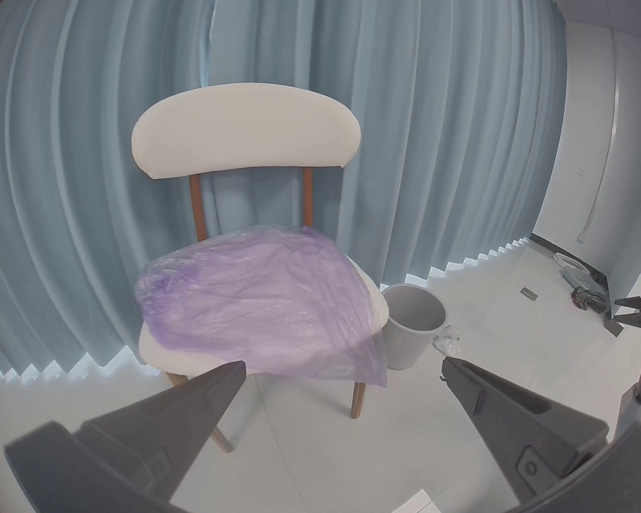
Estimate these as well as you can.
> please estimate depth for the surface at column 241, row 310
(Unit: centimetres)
Approx. 26.8 cm
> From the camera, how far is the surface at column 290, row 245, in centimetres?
Approx. 42.5 cm
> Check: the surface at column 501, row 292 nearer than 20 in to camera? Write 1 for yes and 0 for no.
0
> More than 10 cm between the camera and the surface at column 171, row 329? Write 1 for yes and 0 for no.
1
